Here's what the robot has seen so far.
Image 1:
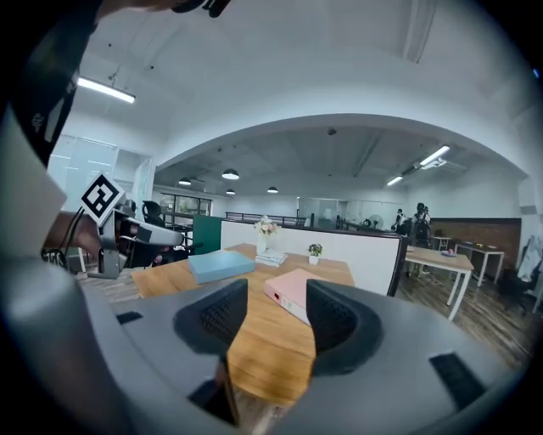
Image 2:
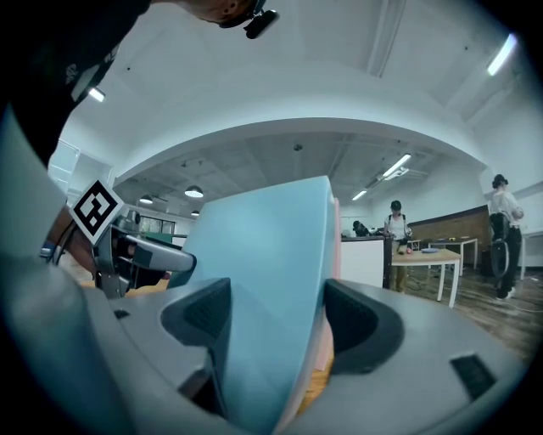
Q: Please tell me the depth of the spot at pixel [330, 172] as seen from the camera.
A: 4.19 m
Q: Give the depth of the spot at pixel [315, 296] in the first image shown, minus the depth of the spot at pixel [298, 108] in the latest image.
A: -1.02 m
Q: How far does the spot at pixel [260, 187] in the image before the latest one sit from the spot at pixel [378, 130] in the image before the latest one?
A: 5.60 m
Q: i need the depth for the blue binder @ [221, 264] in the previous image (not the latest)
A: 0.60 m
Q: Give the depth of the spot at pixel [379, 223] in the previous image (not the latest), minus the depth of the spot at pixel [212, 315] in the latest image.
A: 4.86 m
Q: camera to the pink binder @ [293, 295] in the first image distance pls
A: 0.42 m
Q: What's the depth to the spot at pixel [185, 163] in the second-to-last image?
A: 4.53 m
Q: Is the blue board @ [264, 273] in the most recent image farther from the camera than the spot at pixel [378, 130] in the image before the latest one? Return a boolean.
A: false
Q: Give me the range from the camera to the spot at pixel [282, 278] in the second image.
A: 0.08 m
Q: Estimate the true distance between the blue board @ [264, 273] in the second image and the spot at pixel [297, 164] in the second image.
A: 4.25 m
